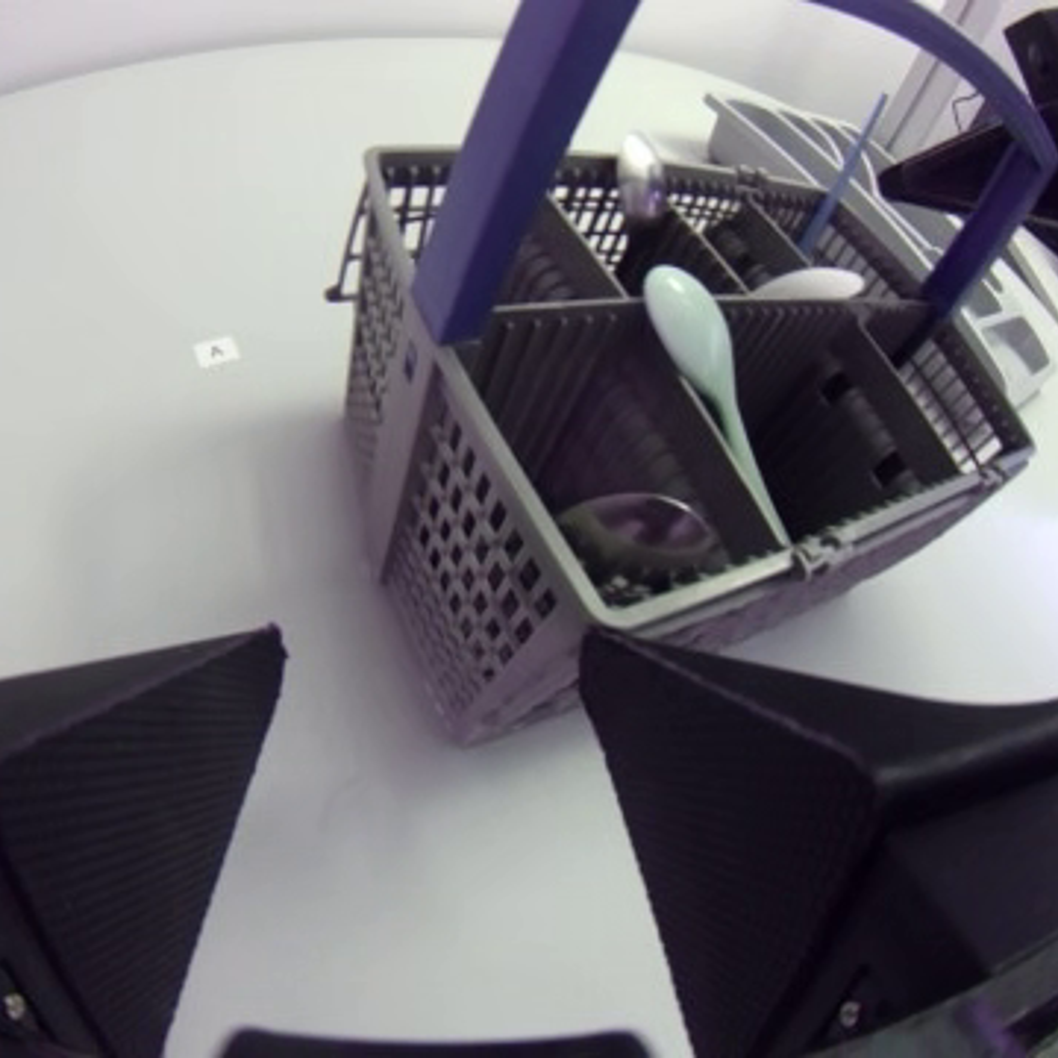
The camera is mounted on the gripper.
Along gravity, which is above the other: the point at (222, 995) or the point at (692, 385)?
The point at (692, 385)

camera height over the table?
Around 21.1 cm

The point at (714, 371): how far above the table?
Around 11.3 cm

